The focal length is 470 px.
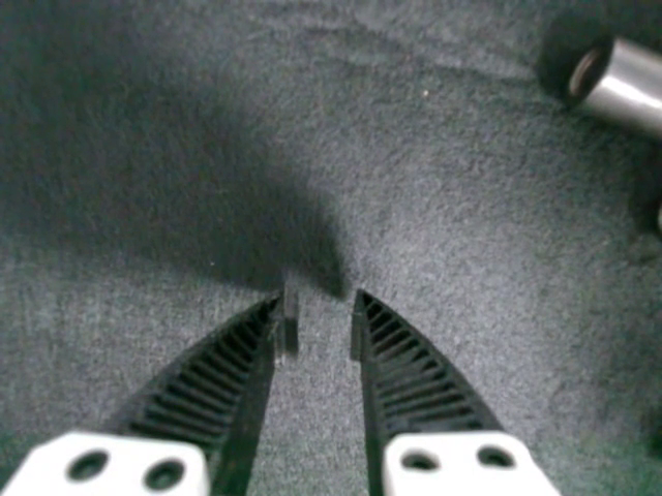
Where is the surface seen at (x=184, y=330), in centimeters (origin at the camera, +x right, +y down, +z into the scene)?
(-4.4, 2.4, 13.9)

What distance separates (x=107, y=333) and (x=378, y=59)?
0.110 meters

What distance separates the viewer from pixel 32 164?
129 mm

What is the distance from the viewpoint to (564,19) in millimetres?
120

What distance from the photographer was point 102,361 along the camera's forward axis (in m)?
0.142

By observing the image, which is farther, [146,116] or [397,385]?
[146,116]

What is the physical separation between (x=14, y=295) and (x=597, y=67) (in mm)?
169

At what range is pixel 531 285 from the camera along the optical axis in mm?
134

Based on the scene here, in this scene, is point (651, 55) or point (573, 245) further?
point (573, 245)

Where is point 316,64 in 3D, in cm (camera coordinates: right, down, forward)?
(-0.4, -4.8, 12.3)

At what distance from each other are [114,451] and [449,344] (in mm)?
94

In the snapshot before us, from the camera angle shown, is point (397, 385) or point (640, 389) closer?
point (397, 385)

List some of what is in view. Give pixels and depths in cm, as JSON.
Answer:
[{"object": "sleeve", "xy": [621, 87], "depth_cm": 10.9}]

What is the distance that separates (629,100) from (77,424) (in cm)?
17.8

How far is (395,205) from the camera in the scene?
13.0 cm

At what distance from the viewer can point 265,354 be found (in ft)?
0.361

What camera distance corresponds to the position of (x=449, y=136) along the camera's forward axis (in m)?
0.126

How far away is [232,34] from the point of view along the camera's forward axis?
0.122 meters
